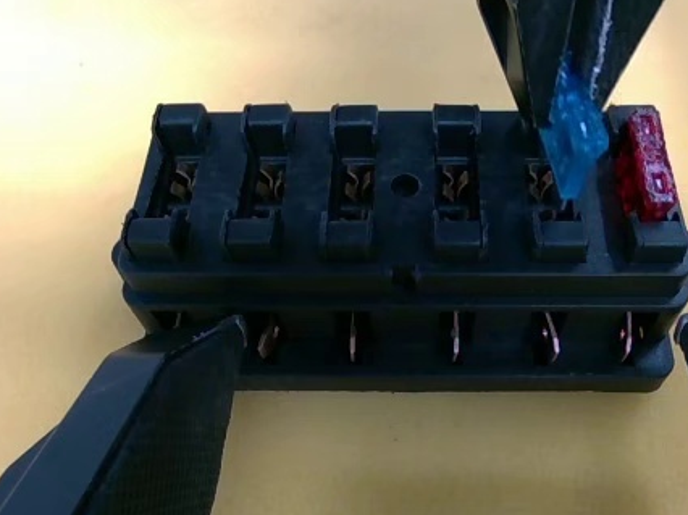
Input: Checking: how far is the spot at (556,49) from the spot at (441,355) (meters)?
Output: Best guess: 0.054 m.
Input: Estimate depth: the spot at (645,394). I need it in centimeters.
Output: The spot at (645,394) sits about 11.0 cm away.
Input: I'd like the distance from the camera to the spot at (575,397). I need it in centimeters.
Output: About 11.1 cm from the camera.
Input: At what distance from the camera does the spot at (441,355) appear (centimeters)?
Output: I'd say 11.1 cm.
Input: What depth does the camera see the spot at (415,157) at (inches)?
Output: The depth is 4.4 in.
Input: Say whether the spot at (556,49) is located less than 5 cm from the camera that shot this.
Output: no
